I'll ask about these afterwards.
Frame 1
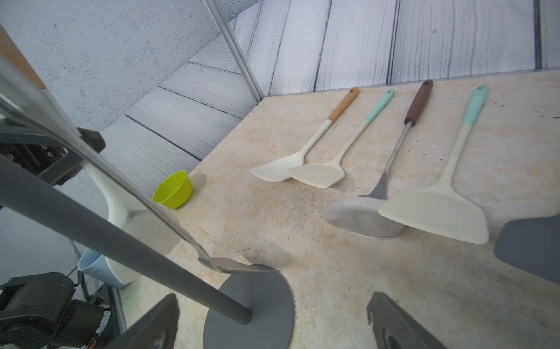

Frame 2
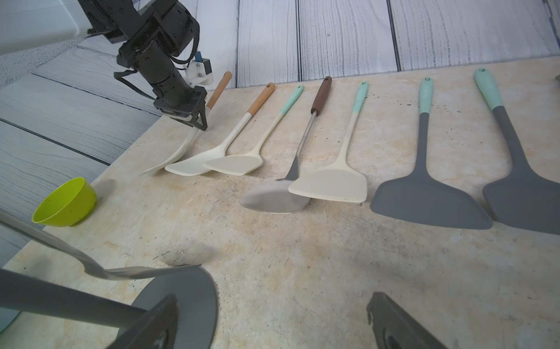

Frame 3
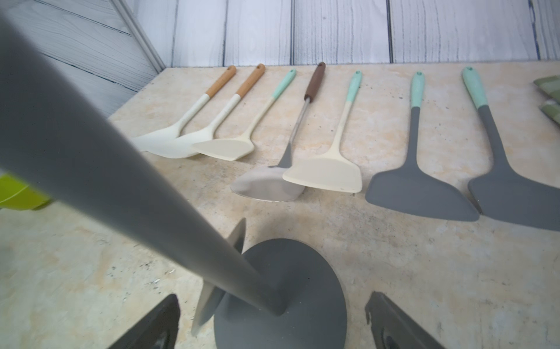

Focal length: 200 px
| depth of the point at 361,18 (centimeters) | 38.7 |
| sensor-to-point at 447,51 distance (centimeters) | 36.5 |
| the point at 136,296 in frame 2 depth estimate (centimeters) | 27.6 |
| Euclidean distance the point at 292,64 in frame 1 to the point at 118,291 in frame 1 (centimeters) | 71.6 |
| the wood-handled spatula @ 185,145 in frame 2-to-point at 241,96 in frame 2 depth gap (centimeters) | 8.9 |
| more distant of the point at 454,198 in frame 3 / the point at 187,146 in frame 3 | point at 187,146 in frame 3 |
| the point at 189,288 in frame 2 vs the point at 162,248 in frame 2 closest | point at 189,288 in frame 2 |
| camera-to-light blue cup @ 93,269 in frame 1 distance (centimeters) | 37.4 |
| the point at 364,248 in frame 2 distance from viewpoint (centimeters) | 22.0 |
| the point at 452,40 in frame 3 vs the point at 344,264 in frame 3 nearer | point at 344,264 in frame 3 |
